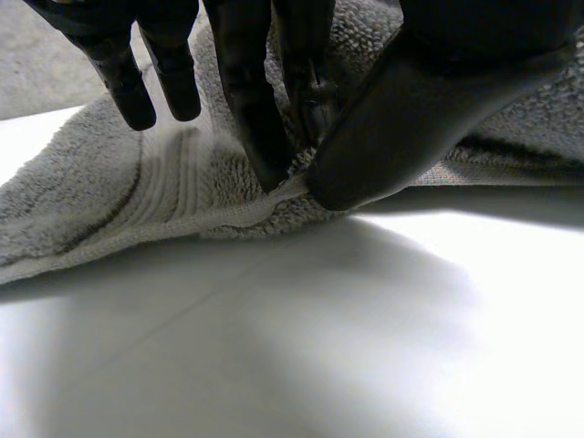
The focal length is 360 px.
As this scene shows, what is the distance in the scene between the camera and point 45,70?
49.0 cm

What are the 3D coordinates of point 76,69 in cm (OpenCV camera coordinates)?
(-31.5, -22.2, 51.6)

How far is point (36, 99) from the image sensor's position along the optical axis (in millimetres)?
491

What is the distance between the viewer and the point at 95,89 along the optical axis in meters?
0.542

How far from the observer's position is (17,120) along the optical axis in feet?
1.507

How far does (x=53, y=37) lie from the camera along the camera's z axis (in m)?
0.487

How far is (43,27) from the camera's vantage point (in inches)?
18.79

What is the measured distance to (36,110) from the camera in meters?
0.494

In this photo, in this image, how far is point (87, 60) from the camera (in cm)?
52.3

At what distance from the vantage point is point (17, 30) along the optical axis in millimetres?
459
